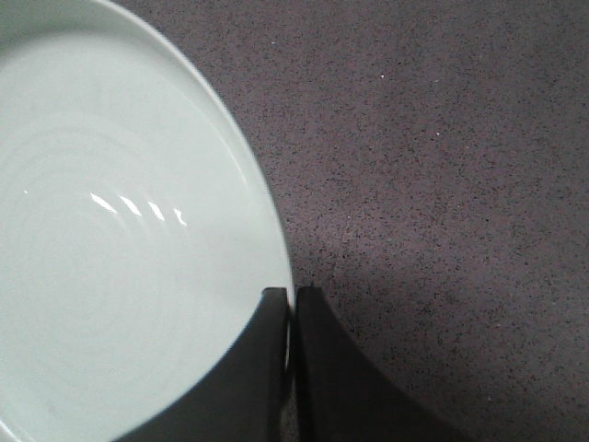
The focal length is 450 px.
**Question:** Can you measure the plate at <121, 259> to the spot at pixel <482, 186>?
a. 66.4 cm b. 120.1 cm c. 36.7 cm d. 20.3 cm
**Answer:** c

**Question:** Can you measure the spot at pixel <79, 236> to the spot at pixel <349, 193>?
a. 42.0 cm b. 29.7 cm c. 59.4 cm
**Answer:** b

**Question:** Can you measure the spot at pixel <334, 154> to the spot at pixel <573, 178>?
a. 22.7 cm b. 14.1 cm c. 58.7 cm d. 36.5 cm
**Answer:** a

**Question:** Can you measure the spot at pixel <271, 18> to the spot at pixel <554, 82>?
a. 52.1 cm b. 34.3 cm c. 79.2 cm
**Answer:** b

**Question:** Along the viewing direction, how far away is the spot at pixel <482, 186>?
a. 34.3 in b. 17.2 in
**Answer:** b

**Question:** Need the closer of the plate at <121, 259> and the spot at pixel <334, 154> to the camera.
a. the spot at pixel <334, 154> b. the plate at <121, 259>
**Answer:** b

